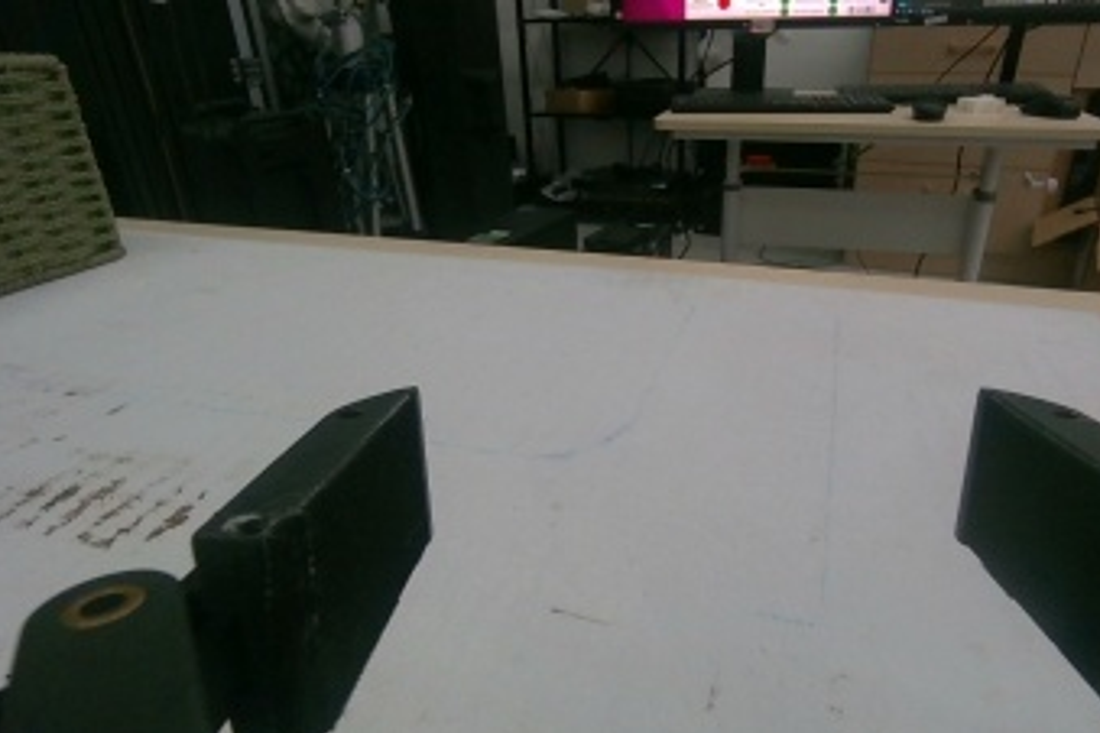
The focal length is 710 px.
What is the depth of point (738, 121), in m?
1.29
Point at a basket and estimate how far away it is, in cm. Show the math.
Pixel: (30, 231)
Opposite edges: (32, 56), (32, 283)
Size in pixels = 283 - 56 = 227 px
Real size ≈ 12.7 cm
Depth = focal length · real size / size in pixels = 710 · 12.7 / 227 = 39.7 cm
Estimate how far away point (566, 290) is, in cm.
39.2
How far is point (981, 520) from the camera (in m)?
0.10
